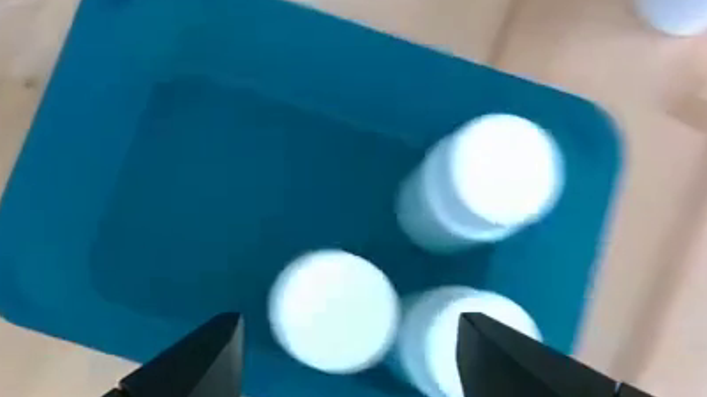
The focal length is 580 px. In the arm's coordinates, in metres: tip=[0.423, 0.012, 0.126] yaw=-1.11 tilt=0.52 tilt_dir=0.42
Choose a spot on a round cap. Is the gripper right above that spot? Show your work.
Round cap: pixel (334, 299)
Spot straight below the gripper: (339, 340)
Offset right in the image: about -0.002 m
Offset up in the image: about 0.012 m
Image right, in the arm's axes = (cos(yaw), sin(yaw)) = (cos(-1.11), sin(-1.11)) = (0.445, -0.896)
Image up, in the arm's axes = (-sin(yaw), cos(yaw)) = (0.896, 0.445)
Move = offset right * image right + offset up * image up = -0.002 * (0.445, -0.896) + 0.012 * (0.896, 0.445) = (0.010, 0.007) m
New position = tip + move = (0.423, 0.012) + (0.010, 0.007) = (0.433, 0.019) m
Length of the move = sqrt(0.010^2 + 0.007^2) = 0.012 m
Lined up (within 0.02 m)? 0.012 < 0.02, so yes
